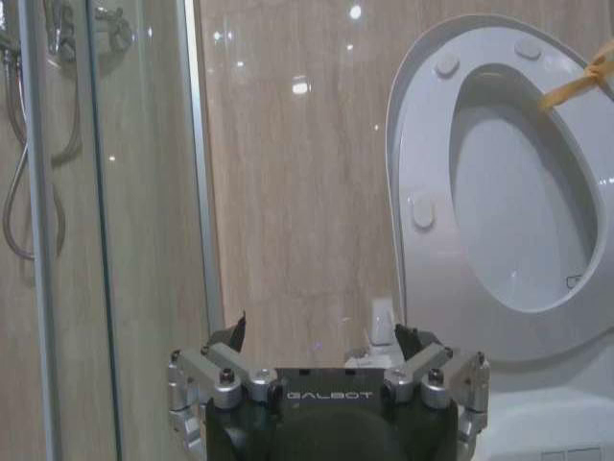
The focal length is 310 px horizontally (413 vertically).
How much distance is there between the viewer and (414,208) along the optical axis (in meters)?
0.47

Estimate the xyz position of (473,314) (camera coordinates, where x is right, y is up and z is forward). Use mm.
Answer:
(239, -86, 445)

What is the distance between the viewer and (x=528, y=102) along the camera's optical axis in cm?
53.6

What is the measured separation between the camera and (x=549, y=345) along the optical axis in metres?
0.44

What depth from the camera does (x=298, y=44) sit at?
0.85 metres

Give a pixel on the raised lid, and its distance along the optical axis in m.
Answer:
[518, 212], 0.531 m

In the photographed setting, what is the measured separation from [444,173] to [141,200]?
501 millimetres

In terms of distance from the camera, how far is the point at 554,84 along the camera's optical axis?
0.51 m

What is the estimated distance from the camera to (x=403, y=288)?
1.471 feet

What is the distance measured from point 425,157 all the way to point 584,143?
0.24 m

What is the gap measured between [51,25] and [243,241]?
18.86 inches

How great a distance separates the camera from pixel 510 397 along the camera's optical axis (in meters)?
0.47

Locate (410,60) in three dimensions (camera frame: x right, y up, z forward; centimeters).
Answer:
(18.6, 23.9, 56.1)

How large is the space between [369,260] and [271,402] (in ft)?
2.29

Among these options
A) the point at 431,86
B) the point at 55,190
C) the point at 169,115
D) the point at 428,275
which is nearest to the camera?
the point at 55,190

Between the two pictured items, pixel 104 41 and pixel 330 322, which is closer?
pixel 104 41

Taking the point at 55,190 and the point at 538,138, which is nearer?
the point at 55,190

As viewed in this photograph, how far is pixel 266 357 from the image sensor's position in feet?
2.53
